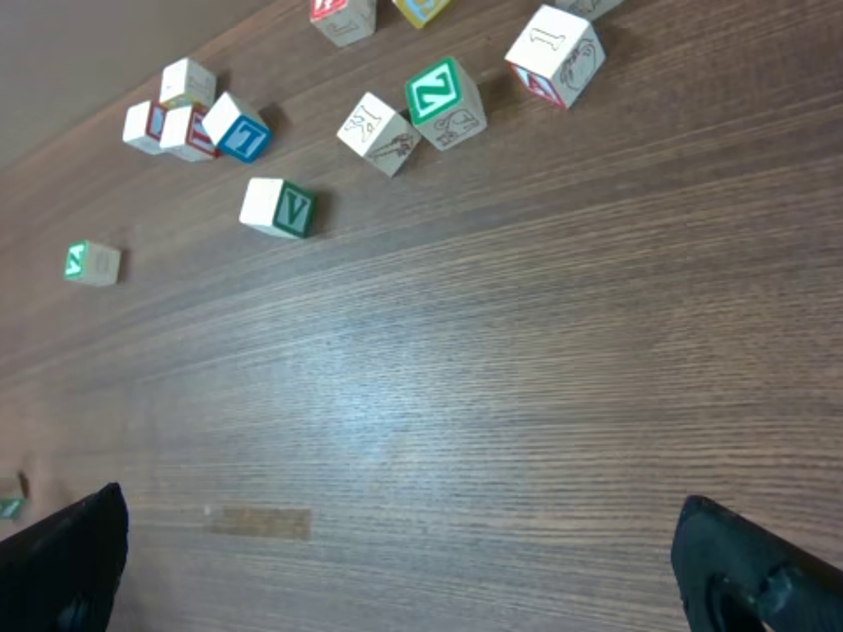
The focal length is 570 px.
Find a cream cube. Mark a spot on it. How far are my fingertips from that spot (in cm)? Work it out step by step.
Where the fingertips would meet: pixel (398, 523), depth ≈ 9.5 cm
Cream cube: pixel (555, 55), depth ≈ 25.8 cm
Forward = object depth - fingertip depth = 25.8 - 9.5 = 16.3 cm
Right of the fingertips ≈ 7.1 cm
Down from the fingertips ≈ -15.3 cm
Distance = √(forward² + right² + down²) = √(16.3² + 7.1² + (-15.3)²) = 23.5 cm
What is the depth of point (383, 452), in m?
0.300
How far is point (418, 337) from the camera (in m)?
0.303
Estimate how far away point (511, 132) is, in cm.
29.6
